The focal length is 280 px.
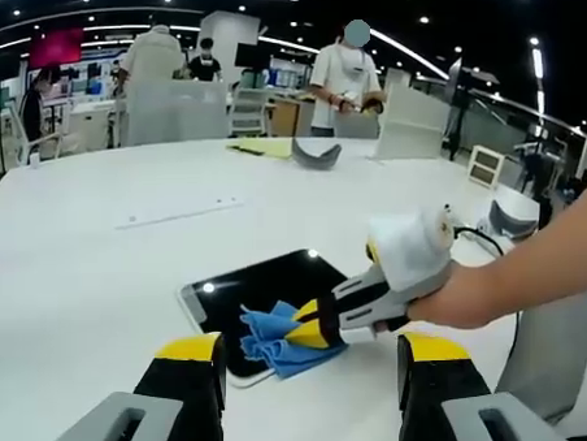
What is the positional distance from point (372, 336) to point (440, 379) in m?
0.187

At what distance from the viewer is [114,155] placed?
796 millimetres

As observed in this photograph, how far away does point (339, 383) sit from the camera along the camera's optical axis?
0.837 ft

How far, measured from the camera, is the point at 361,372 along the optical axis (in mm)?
268

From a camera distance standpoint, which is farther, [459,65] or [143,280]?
[459,65]

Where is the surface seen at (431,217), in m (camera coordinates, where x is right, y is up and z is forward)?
(0.111, 0.002, 0.202)

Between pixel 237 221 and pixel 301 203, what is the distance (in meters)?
0.182

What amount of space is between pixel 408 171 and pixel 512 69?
17.845ft

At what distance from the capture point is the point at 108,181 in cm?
60.6

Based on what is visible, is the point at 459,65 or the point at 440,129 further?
the point at 459,65

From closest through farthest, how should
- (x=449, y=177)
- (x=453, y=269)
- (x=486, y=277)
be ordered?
(x=486, y=277) → (x=453, y=269) → (x=449, y=177)

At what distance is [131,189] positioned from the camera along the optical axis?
1.919ft

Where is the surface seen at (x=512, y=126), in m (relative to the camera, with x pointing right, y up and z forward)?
(4.712, 2.026, 4.289)

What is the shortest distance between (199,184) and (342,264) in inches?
16.44

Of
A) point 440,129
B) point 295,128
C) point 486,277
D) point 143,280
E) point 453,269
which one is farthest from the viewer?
point 295,128

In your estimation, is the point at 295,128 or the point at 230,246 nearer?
the point at 230,246

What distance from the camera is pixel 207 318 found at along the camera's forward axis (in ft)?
1.004

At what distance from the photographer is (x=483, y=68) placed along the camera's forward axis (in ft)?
13.613

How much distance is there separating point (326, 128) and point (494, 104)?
213.01 inches

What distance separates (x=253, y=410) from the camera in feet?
0.708

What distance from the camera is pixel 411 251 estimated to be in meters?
0.214

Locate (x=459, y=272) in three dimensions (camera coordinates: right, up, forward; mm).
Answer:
(158, -51, 227)

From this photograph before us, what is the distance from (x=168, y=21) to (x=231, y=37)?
163.1cm
